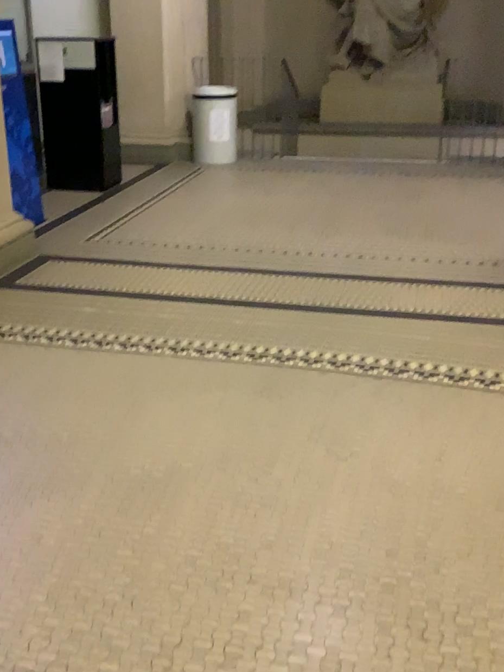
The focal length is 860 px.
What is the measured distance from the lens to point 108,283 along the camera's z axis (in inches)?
187

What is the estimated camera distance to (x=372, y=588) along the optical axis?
2359 mm

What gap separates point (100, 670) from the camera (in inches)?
81.0

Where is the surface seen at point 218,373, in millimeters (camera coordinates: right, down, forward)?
(-144, 157, 3686)

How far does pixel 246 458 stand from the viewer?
301 cm

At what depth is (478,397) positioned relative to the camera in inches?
138

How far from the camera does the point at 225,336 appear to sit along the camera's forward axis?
13.3 ft

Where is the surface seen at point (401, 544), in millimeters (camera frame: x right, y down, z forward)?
(432, 602, 2554)

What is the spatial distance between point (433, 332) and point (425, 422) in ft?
3.13

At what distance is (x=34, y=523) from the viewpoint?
104 inches

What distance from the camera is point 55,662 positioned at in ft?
6.83

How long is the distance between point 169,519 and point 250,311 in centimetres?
186

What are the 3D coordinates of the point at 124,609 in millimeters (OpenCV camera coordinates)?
(-330, 705, 2266)

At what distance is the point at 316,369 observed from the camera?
148 inches
